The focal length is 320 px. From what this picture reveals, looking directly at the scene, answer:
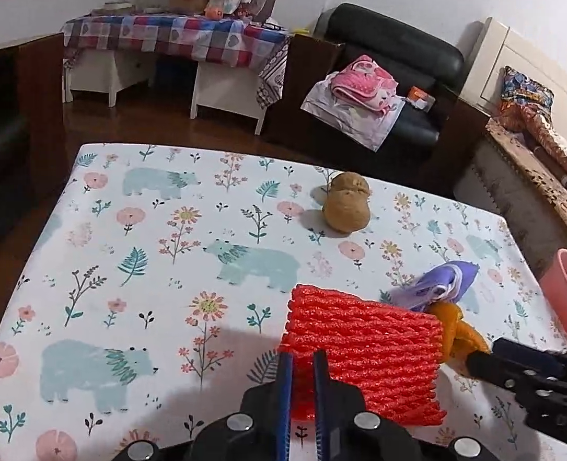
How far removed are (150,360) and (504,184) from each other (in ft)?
4.126

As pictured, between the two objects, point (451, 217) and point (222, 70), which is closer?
point (451, 217)

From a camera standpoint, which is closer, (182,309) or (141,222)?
(182,309)

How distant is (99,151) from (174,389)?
0.765 feet

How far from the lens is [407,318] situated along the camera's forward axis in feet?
0.488

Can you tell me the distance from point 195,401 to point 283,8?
2.046m

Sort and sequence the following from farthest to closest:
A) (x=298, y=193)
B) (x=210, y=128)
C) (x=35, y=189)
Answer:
(x=210, y=128)
(x=35, y=189)
(x=298, y=193)

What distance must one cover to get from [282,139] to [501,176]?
0.964m

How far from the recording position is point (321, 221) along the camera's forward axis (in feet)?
0.901

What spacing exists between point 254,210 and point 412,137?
1229mm

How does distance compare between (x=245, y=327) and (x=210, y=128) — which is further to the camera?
(x=210, y=128)

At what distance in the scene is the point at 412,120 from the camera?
1280 millimetres

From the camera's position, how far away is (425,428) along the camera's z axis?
5.90 inches

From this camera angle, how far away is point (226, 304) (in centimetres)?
18.8

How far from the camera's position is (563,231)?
634 mm

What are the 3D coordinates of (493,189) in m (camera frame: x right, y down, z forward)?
(0.812, -0.191, 1.066)

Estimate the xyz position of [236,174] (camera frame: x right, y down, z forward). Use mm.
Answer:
(-43, -52, 290)

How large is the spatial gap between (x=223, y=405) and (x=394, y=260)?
0.185 m

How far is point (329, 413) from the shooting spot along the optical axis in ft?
0.244

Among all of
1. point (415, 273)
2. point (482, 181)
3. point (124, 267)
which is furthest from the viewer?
point (482, 181)

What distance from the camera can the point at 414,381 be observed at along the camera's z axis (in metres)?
0.133

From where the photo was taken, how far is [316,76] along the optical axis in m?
1.258

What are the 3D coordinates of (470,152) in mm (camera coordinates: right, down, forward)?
(830, -385, 1261)
